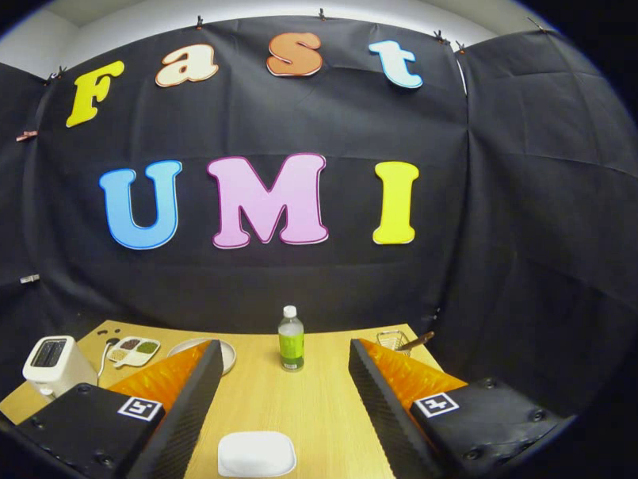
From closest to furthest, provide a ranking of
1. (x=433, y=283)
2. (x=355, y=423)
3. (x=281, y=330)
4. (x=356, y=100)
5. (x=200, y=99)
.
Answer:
(x=355, y=423)
(x=281, y=330)
(x=200, y=99)
(x=356, y=100)
(x=433, y=283)

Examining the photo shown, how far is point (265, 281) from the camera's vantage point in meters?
0.831

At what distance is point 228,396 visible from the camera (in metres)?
0.480

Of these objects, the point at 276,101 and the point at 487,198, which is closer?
the point at 276,101

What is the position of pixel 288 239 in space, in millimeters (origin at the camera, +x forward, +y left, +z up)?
(814, 94, 2)

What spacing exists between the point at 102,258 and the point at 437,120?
4.643 feet

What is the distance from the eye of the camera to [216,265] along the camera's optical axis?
795mm

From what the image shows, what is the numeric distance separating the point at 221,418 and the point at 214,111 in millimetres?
983

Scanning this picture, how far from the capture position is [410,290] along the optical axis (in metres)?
0.937

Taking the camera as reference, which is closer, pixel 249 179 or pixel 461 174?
pixel 249 179

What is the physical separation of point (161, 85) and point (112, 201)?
1.700 feet

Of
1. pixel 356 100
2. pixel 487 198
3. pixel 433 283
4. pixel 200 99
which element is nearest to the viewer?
pixel 200 99

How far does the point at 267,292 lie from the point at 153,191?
54.8 centimetres

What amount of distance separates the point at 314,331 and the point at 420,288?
17.63 inches

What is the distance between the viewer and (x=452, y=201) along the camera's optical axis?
895 millimetres

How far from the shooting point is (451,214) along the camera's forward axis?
906 millimetres

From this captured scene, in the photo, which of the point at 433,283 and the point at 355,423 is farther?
the point at 433,283

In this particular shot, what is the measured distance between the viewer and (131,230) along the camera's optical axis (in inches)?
28.53

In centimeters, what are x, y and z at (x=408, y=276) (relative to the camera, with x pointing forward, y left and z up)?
(92.1, -33.6, -15.5)

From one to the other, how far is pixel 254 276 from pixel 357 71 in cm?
90.9

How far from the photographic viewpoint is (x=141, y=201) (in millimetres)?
713

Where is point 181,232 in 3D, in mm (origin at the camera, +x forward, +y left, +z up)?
(757, 441, 26)

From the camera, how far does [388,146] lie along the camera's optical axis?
81.3 centimetres
